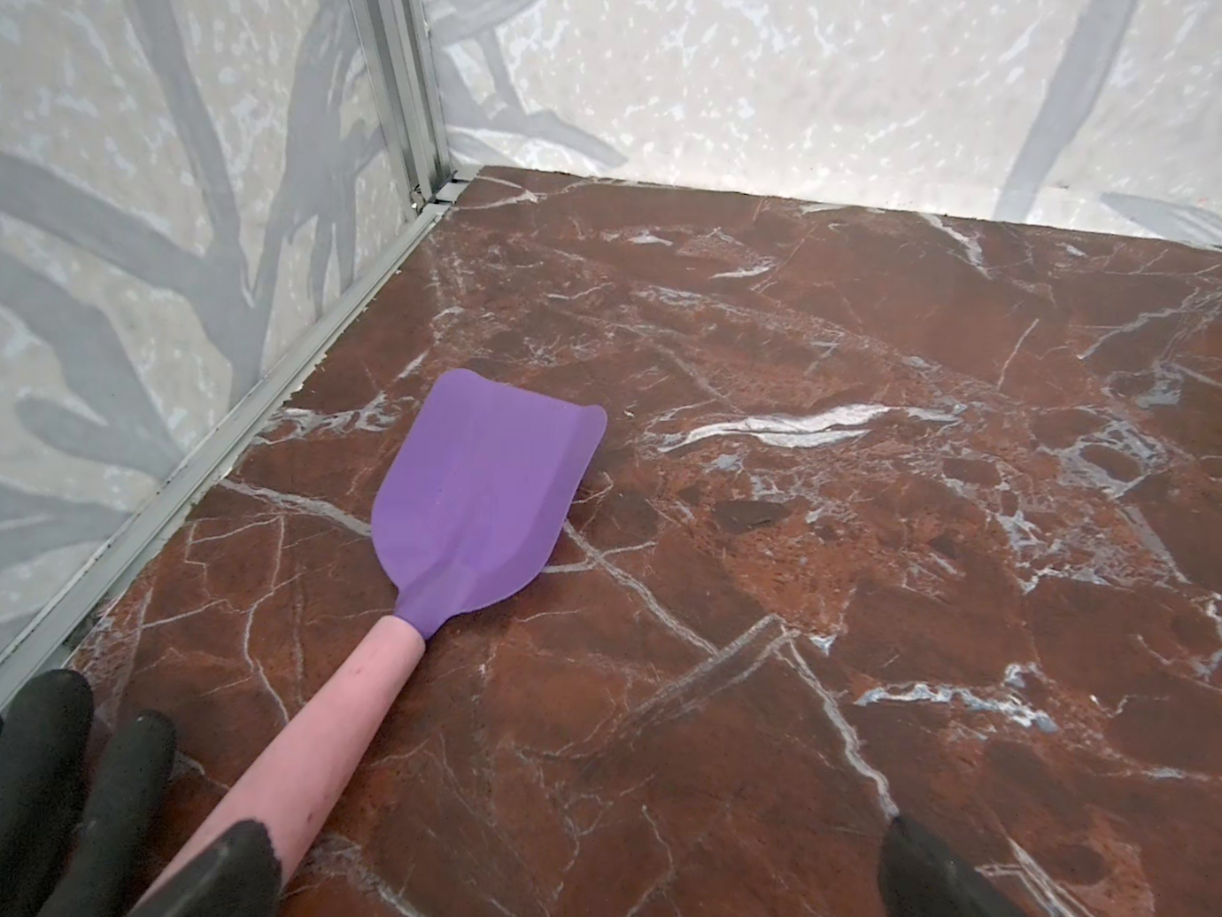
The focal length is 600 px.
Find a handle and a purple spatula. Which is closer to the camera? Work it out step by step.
Handle: at (288, 788), depth ~ 14.8 cm
Purple spatula: at (483, 478), depth ~ 21.3 cm
Depths: 14.8 < 21.3
Closer: handle
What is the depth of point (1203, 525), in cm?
21.1
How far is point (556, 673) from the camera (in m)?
0.186
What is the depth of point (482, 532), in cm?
20.3
